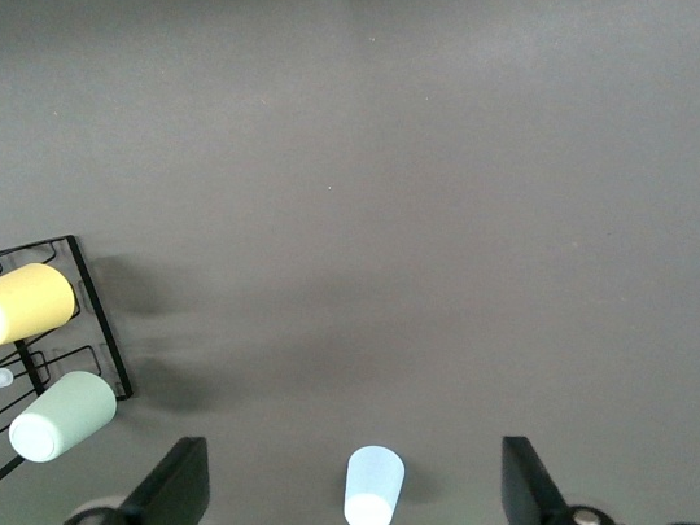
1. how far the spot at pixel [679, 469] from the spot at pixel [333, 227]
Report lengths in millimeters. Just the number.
529
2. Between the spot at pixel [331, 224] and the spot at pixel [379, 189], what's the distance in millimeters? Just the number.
69
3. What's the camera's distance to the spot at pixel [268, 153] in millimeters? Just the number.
570
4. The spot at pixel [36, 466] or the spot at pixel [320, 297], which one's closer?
spot at pixel [320, 297]
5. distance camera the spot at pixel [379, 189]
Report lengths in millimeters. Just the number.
561
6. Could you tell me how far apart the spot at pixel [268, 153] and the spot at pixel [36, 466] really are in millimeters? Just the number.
594
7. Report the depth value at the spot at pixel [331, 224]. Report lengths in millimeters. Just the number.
581
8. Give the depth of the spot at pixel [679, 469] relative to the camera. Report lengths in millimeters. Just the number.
597
